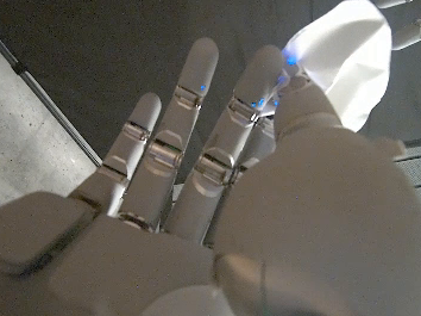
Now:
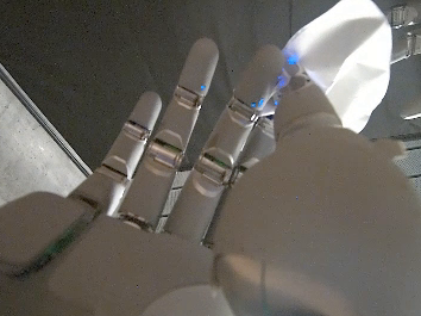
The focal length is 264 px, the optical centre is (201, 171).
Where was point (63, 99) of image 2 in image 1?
[93, 113]
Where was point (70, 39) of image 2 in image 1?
[100, 57]
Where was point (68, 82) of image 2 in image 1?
[98, 97]
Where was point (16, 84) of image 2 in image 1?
[51, 101]
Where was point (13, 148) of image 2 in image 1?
[48, 161]
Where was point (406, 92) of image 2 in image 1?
out of view
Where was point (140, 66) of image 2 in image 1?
[165, 78]
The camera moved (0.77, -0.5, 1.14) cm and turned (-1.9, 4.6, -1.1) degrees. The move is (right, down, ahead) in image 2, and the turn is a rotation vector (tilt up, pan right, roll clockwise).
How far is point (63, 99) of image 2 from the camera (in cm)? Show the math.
Same point in image 1: (93, 113)
Lens distortion: small, but non-square pixels can throw off triangulation
Depth ~ 77.9 cm
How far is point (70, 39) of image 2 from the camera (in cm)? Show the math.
Same point in image 1: (100, 57)
Lens distortion: small, but non-square pixels can throw off triangulation
Depth ~ 64.8 cm
